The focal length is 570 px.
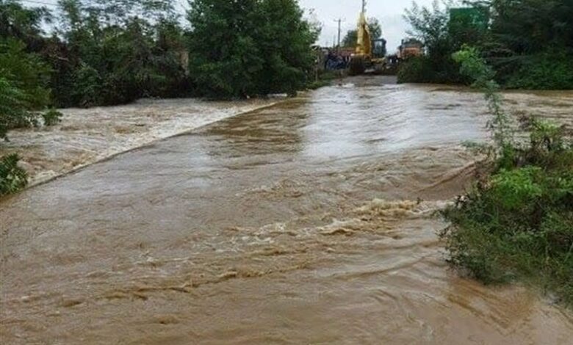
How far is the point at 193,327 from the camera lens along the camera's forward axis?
118 inches

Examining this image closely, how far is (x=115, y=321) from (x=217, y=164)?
422 cm

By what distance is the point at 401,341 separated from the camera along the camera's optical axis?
9.26ft

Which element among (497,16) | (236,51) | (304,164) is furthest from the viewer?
(497,16)

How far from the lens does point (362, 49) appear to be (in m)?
32.2

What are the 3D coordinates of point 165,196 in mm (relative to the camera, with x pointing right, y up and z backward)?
(-1198, -237, -5660)

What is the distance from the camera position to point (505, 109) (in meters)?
11.7

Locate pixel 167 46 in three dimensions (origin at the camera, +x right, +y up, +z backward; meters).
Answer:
(-4.02, 4.24, -19.22)

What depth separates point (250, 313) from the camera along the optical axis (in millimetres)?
3145

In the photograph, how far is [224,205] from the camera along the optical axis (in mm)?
5254

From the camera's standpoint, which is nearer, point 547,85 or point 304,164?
point 304,164

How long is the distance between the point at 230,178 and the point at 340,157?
149 centimetres

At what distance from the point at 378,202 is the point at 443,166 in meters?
1.32

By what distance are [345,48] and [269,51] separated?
29181 millimetres

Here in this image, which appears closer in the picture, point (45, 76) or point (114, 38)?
point (45, 76)

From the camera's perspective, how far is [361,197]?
526cm

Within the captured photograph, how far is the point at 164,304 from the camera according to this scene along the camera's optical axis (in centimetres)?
326

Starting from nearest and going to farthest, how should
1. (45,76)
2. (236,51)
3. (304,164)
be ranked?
(304,164)
(45,76)
(236,51)

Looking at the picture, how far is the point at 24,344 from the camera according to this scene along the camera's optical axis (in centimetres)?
287

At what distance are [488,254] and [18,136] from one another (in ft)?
28.5

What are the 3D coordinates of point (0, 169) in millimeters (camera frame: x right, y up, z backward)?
(-3057, 27, -6102)

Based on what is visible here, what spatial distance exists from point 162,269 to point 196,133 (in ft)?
22.1

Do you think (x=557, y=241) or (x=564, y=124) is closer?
(x=557, y=241)
